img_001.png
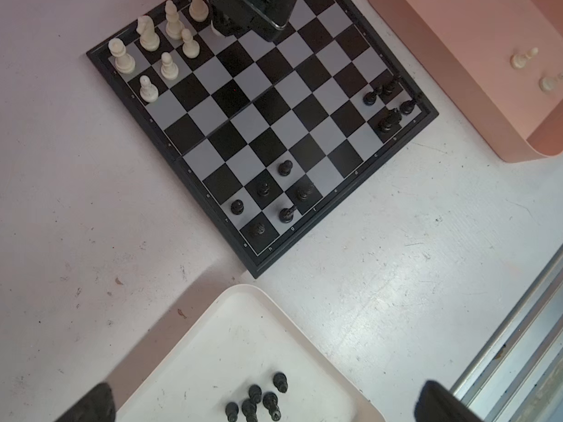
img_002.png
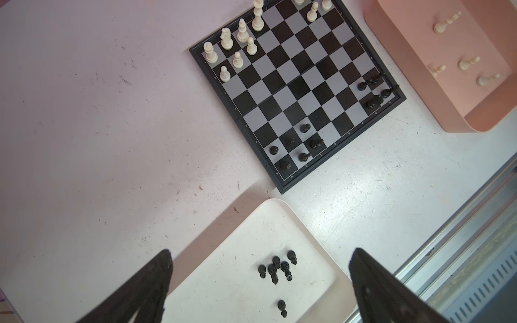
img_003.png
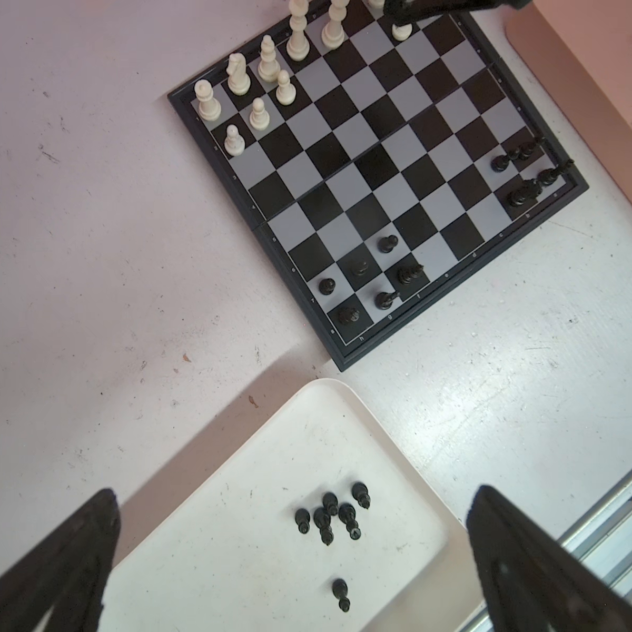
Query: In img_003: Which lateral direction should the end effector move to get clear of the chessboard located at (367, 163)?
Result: Left
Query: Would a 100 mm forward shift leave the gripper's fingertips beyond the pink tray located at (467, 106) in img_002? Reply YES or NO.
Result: NO
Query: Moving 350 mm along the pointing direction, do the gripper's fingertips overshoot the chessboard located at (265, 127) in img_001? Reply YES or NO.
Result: YES
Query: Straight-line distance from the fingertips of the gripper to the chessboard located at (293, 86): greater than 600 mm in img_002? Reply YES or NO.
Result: NO
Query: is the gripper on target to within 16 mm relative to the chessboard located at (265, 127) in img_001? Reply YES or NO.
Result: NO
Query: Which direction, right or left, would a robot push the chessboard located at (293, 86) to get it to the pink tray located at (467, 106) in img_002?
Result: Right
